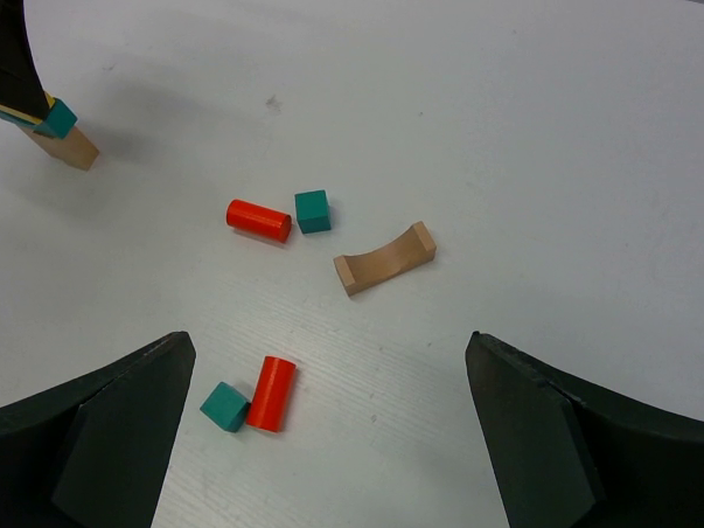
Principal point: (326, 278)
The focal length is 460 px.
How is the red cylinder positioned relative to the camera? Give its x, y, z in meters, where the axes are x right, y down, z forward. (-0.053, -0.048, 0.368)
